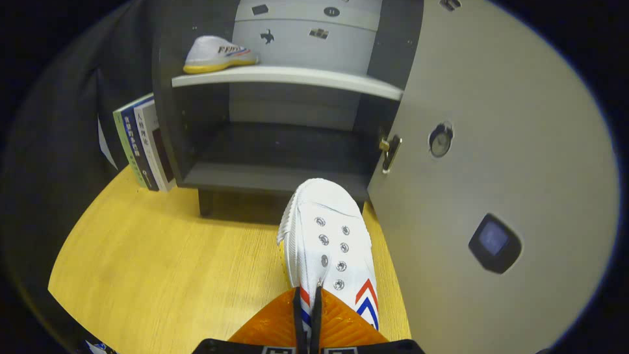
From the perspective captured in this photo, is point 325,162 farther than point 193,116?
Yes

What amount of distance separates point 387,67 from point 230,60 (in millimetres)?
292

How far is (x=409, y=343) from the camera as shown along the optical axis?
5.1 centimetres

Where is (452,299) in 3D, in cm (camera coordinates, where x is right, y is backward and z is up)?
(13.8, -14.2, -13.1)

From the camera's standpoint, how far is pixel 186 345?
0.626ft

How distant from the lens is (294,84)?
509 millimetres

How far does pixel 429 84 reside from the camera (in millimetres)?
211

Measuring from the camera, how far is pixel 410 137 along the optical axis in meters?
0.260

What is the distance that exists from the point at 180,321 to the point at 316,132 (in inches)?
23.12

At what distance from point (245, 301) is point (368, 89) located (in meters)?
0.420

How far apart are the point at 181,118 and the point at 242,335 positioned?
361mm

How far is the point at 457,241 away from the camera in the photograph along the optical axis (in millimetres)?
161

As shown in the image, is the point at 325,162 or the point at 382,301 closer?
the point at 382,301

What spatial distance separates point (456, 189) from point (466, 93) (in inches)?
4.37

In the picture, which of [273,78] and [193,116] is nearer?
[273,78]

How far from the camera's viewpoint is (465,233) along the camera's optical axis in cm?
15.2

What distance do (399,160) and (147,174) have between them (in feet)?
1.847

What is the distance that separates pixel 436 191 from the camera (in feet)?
0.665

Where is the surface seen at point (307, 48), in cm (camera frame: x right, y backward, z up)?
(-1.7, -43.7, 37.1)

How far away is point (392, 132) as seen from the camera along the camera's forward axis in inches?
12.20

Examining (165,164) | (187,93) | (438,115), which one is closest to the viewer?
(438,115)

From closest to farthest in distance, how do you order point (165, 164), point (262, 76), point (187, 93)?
point (262, 76), point (187, 93), point (165, 164)

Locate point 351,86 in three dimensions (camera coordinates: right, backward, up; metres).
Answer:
(0.047, -0.252, 0.137)
